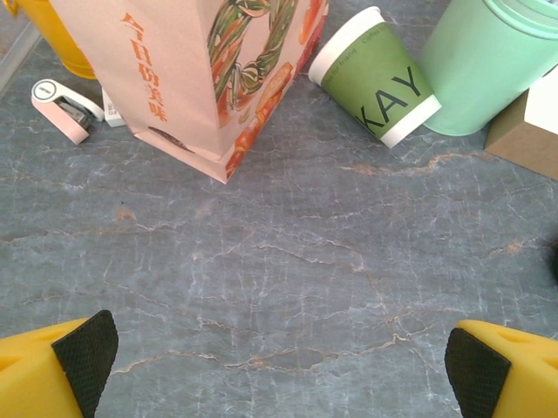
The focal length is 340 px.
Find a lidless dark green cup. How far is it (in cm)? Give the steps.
Position in the image: (364, 69)
Edge pixels: (336, 33), (414, 129)
Apparent size = √((414 − 336)² + (129 − 33)²) = 124 px
Real size ≈ 11.1 cm
Distance = focal length × real size ÷ apparent size = 340 × 11.1 ÷ 124 = 30.4 cm
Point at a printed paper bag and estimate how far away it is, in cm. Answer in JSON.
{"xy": [196, 73], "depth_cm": 19.1}
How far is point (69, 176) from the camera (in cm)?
33.1
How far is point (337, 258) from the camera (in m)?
0.322
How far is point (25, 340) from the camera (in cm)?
7.7
